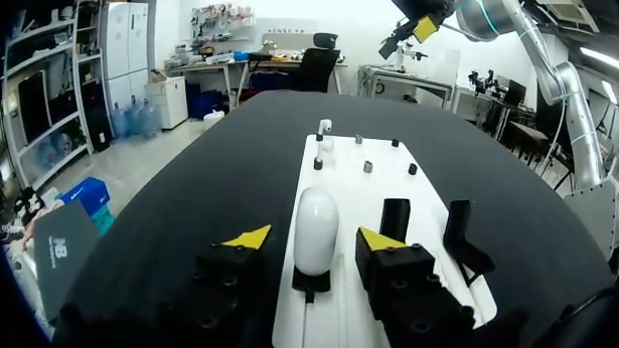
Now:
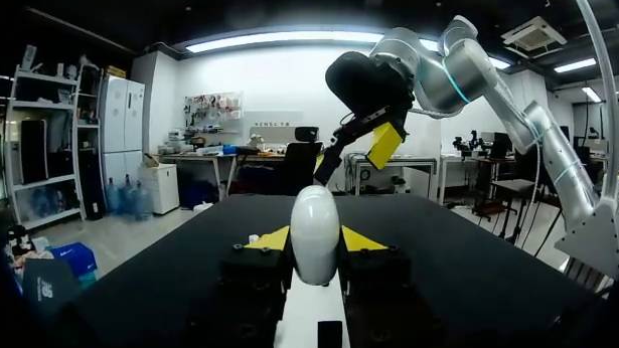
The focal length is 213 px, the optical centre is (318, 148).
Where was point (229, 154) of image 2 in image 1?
[241, 60]
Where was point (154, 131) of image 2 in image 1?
[160, 46]
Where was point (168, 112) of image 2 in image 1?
[174, 25]
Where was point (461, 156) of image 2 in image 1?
[475, 91]
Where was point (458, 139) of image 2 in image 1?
[474, 73]
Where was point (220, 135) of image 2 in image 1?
[231, 43]
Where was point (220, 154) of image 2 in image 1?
[231, 61]
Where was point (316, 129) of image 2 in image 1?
[335, 36]
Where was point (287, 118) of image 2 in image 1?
[302, 25]
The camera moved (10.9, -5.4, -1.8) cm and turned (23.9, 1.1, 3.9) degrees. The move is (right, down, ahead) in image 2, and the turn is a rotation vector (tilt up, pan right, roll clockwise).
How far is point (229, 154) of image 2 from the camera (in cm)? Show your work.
In image 1: (241, 60)
Lens distortion: too large to triangulate
Depth: about 267.5 cm
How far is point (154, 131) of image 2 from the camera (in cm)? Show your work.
In image 1: (160, 46)
Lens distortion: too large to triangulate
Depth: about 271.1 cm
